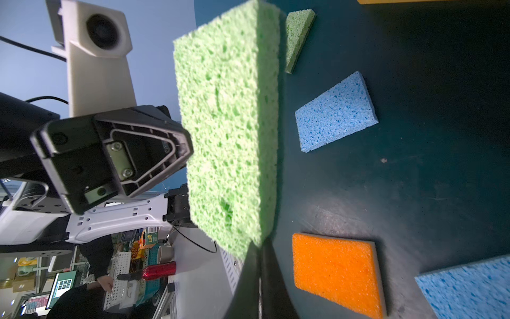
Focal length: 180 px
Would a depth camera at this viewpoint give the orange sponge located at (337, 273) a lesser depth reading than the green sponge located at (229, 58)? Format: JSON
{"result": "no"}

Taking x as the pixel column, increasing rightward, which object would argmax over x return: the orange sponge located at (337, 273) or the green sponge located at (229, 58)? Format: JSON
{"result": "the orange sponge"}

If the arm must grab whichever item is horizontally nearer the right edge of the image, which does it take, the blue sponge located at (339, 113) or the green sponge located at (229, 58)? Format: JSON
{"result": "the blue sponge"}

First claim: the orange sponge located at (337, 273) is not nearer the camera than the green sponge located at (229, 58). Second claim: the green sponge located at (229, 58) is not nearer the camera than the orange sponge located at (337, 273). Which is mistaken, the first claim or the second claim? Format: JSON
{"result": "the second claim"}

